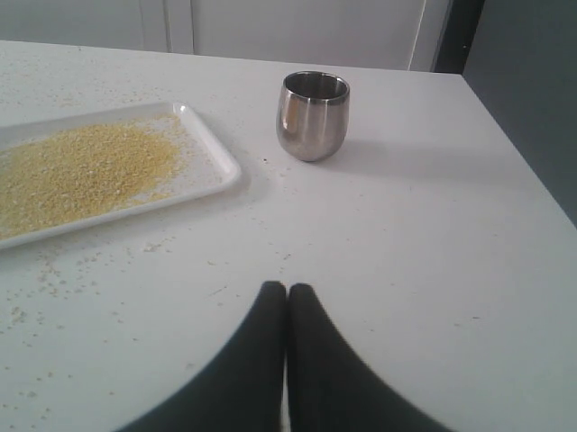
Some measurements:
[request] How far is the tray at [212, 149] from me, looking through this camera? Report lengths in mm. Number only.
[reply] 475
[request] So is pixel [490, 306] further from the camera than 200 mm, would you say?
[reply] Yes
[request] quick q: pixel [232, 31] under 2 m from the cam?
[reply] Yes
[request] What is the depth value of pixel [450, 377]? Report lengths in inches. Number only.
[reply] 11.0
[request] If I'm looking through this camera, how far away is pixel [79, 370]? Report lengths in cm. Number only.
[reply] 27.2
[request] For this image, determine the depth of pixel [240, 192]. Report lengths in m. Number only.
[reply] 0.424
